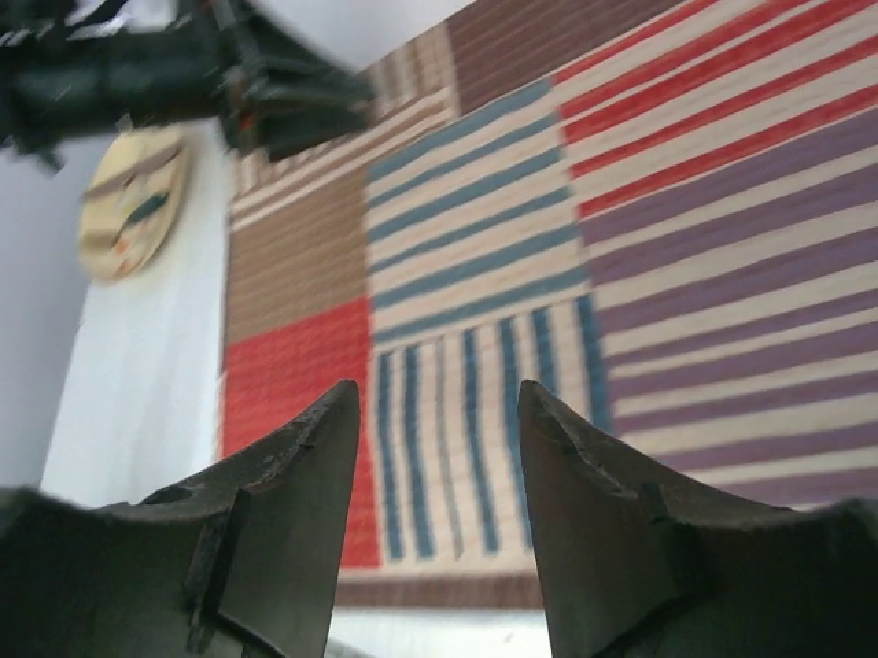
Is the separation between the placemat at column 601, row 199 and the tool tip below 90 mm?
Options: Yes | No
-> No
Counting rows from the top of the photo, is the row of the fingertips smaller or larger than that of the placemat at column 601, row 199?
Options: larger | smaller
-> larger
